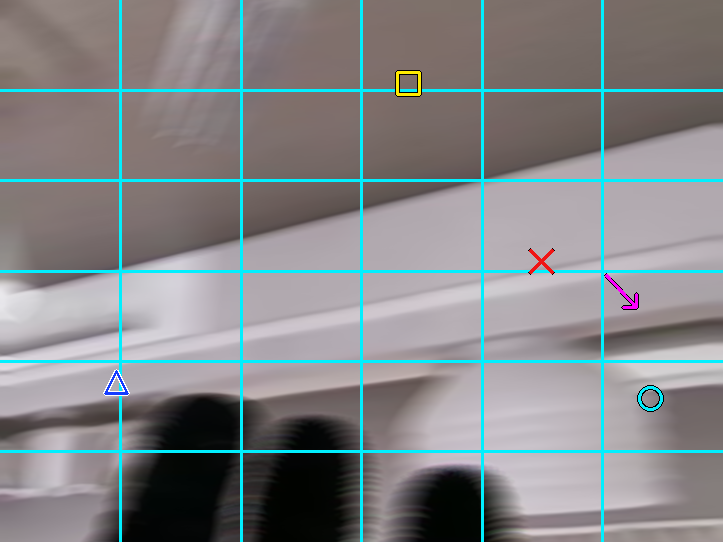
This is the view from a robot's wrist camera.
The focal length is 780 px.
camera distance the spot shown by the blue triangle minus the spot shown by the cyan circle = 9.5 cm.
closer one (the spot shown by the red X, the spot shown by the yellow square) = The spot shown by the yellow square.
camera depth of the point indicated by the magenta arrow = 38.3 cm.
